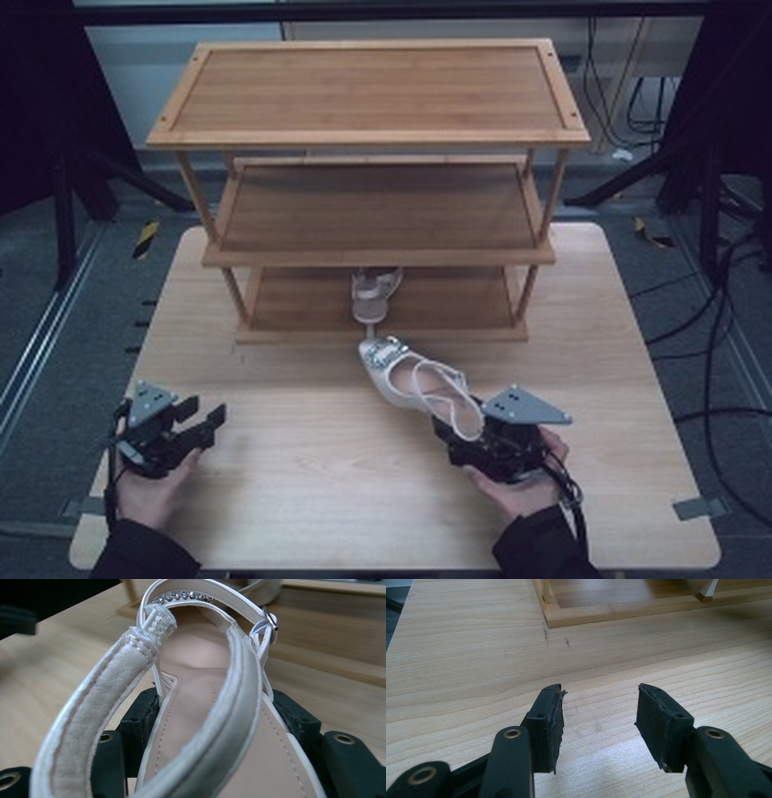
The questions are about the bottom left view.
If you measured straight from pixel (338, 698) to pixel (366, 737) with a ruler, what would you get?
4.3 centimeters
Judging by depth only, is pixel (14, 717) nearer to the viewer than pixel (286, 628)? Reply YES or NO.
YES
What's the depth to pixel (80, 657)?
30.4 centimeters
